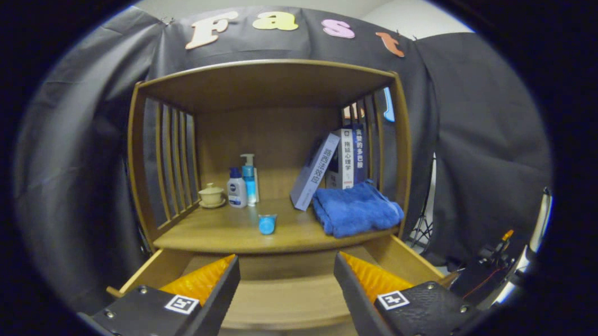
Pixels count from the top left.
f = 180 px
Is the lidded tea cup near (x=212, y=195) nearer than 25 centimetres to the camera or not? no
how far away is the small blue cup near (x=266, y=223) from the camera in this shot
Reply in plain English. The small blue cup near (x=266, y=223) sits 34.6 centimetres from the camera.
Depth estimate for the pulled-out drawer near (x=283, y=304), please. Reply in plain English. From the lens, the pulled-out drawer near (x=283, y=304) is about 25.1 centimetres away.
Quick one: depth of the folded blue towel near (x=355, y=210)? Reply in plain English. The distance between the lens and the folded blue towel near (x=355, y=210) is 33.3 centimetres.
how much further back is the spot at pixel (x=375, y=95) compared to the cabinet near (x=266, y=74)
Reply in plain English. The extra depth of the spot at pixel (x=375, y=95) over the cabinet near (x=266, y=74) is 9.4 centimetres.
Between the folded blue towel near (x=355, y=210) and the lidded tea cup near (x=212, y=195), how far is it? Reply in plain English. A straight line from the lidded tea cup near (x=212, y=195) to the folded blue towel near (x=355, y=210) would be 41.1 centimetres long.
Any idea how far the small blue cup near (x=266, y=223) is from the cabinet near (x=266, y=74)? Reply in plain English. As the crow flies, the small blue cup near (x=266, y=223) to the cabinet near (x=266, y=74) is 34.8 centimetres.
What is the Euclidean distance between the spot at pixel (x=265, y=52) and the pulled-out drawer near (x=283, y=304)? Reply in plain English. Between the spot at pixel (x=265, y=52) and the pulled-out drawer near (x=283, y=304), the distance is 91.3 centimetres.
